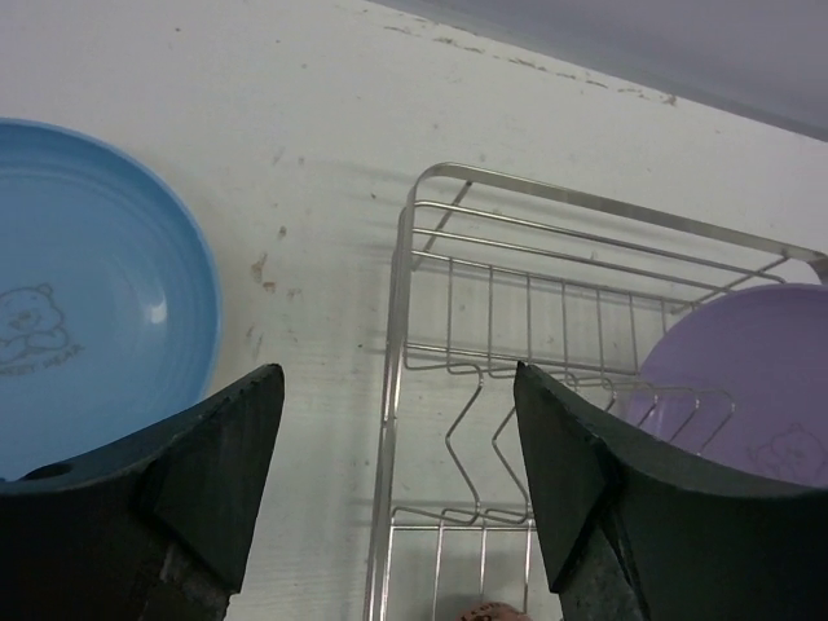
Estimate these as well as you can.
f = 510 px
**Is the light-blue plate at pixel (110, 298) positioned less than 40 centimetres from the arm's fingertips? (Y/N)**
Y

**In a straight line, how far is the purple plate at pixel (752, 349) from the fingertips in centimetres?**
approximately 26.9 centimetres

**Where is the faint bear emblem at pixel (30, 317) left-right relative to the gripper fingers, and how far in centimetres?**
19.1 centimetres left

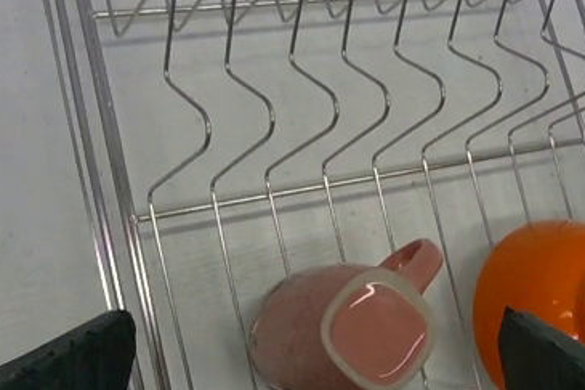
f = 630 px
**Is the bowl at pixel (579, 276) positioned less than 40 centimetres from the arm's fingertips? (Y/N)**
Y

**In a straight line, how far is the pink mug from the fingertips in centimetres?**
approximately 8.2 centimetres

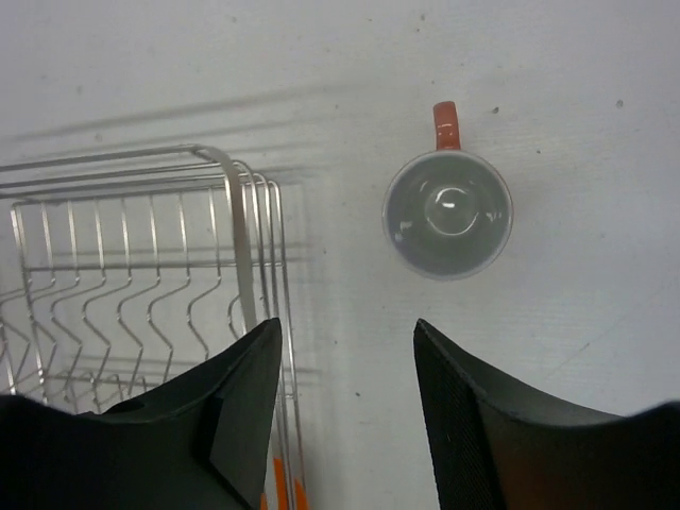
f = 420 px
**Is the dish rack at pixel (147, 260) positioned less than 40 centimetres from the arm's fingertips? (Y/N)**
Y

